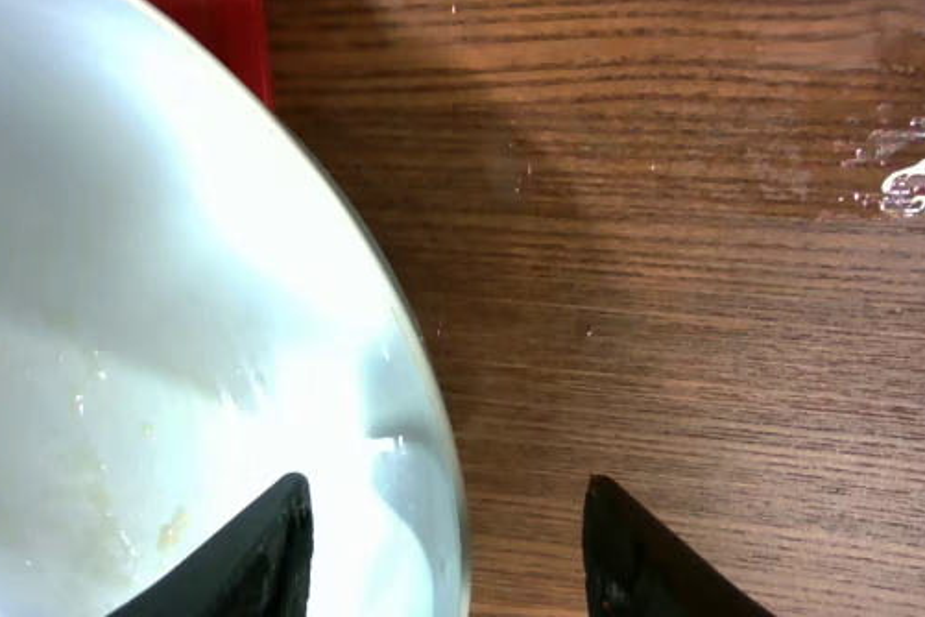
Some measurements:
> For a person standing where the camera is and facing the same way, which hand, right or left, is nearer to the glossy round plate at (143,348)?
left
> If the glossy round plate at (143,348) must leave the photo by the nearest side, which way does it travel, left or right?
left
